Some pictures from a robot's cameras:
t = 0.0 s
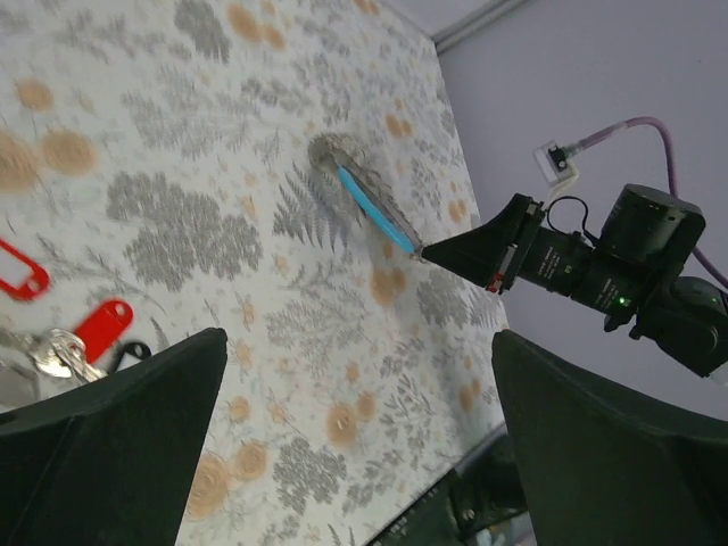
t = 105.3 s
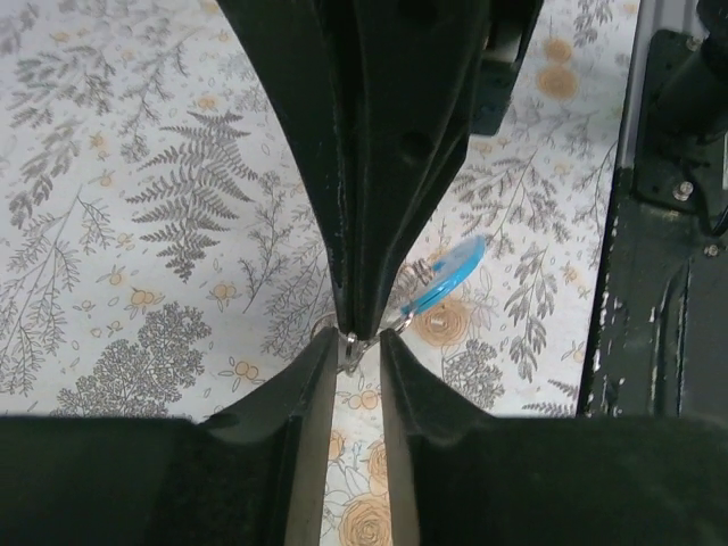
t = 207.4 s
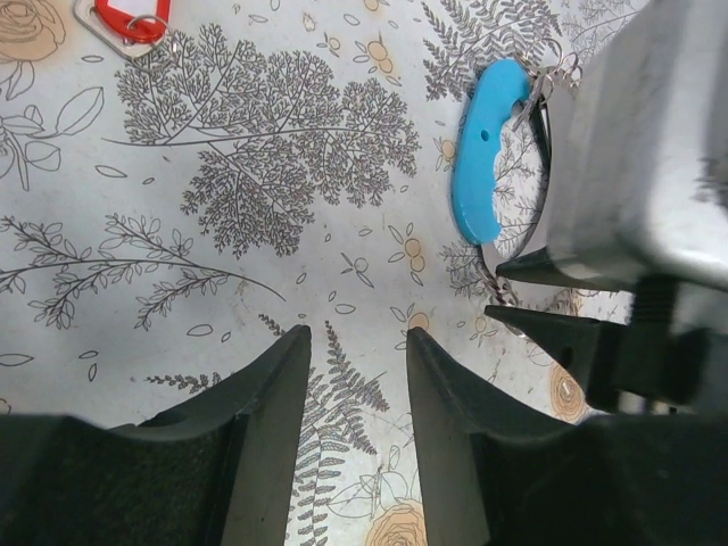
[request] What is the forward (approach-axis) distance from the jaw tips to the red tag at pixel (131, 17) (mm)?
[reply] about 79 mm
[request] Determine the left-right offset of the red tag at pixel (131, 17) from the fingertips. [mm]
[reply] 74 mm left
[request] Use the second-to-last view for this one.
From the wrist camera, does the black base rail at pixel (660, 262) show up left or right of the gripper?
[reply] right
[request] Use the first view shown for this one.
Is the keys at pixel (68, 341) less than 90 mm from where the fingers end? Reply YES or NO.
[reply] NO
